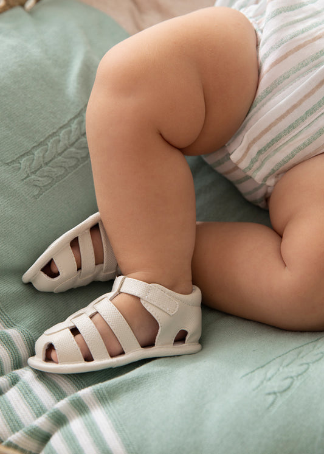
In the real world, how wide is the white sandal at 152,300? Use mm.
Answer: 51
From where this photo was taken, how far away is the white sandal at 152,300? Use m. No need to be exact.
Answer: 0.39
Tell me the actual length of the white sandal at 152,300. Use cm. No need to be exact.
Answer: 11
